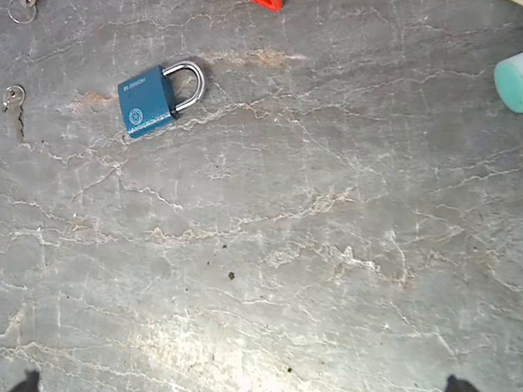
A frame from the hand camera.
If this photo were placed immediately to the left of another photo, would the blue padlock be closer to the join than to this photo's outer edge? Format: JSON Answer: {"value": "no"}
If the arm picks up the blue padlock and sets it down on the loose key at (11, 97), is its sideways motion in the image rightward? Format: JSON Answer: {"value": "no"}
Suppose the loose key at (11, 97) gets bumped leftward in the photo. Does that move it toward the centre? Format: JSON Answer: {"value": "no"}
